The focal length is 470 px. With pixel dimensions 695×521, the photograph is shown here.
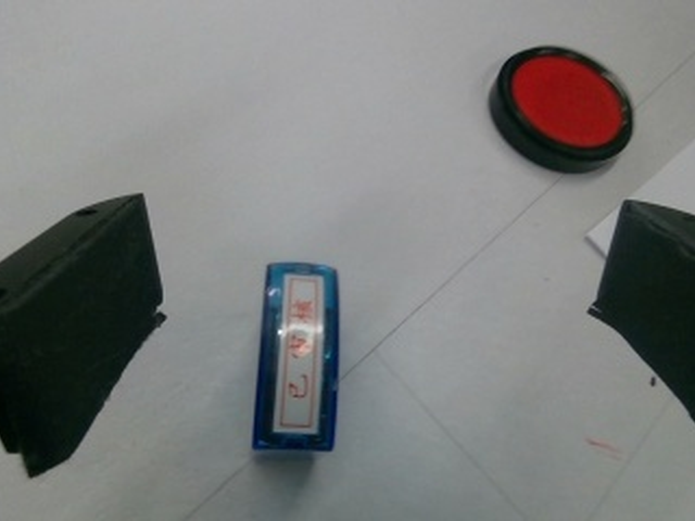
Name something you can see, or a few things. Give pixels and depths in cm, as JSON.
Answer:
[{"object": "blue stamp", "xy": [296, 359], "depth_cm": 11.1}]

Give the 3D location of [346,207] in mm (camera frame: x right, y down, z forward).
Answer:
(0, -22, 195)

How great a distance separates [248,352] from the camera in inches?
6.52

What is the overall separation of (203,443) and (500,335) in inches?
4.50

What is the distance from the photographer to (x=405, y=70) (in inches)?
9.11

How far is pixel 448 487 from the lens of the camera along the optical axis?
157 mm

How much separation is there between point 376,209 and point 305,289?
0.09 meters

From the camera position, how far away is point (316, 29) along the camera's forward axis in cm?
23.4

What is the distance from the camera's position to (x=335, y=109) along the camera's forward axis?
215mm

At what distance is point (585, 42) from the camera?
260mm

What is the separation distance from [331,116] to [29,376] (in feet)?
0.58

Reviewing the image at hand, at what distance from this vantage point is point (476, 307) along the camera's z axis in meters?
0.19

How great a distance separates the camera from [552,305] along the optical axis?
19.1 centimetres

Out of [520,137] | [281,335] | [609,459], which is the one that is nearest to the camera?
[281,335]

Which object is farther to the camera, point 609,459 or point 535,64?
point 535,64

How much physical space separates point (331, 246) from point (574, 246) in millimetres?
106

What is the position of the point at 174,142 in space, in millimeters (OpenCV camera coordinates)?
(-72, -49, 196)

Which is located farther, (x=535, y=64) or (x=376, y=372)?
(x=535, y=64)
